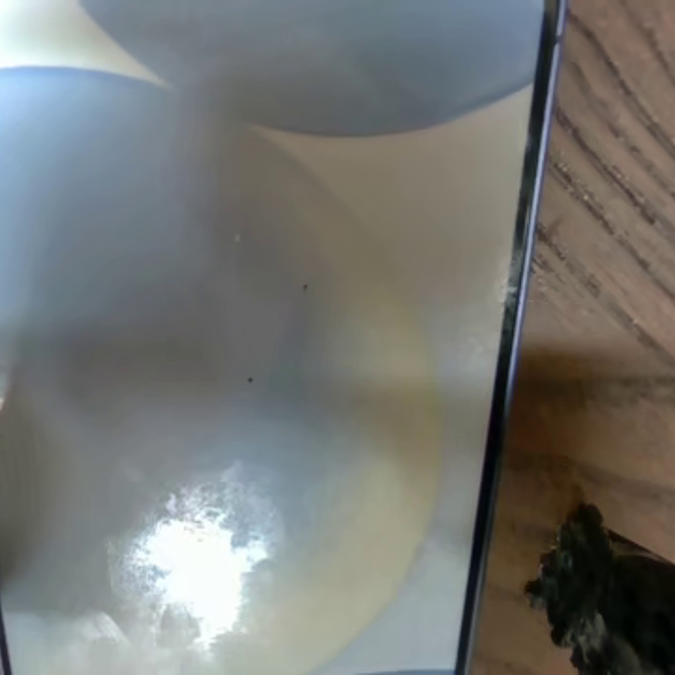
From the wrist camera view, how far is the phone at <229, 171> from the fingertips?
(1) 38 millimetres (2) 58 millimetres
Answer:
2
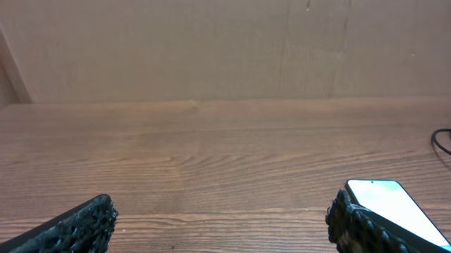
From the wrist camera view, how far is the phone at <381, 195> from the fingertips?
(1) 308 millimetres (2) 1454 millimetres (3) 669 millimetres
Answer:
1
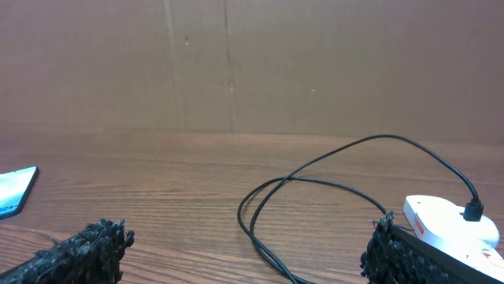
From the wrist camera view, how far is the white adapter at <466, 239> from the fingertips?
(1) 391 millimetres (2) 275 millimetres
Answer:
2
